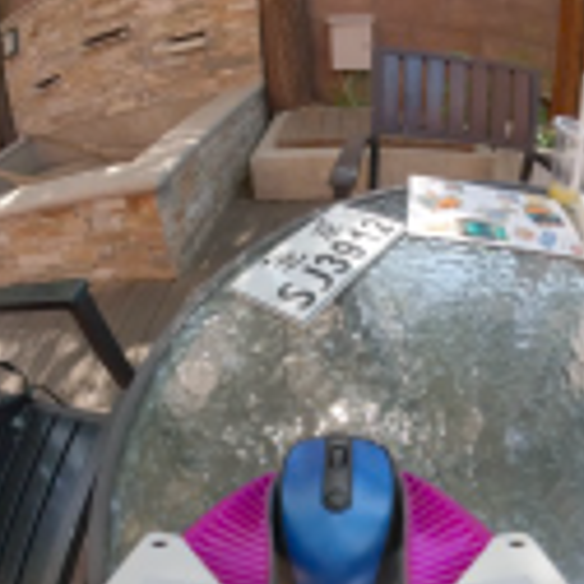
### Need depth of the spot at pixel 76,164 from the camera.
Roughly 334 cm.

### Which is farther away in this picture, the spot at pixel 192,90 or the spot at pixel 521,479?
The spot at pixel 192,90.

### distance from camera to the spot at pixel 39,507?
Roughly 46 cm.

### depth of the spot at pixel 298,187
Roughly 207 cm.

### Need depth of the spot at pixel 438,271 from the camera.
Roughly 35 cm.

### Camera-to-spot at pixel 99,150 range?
Roughly 325 cm.

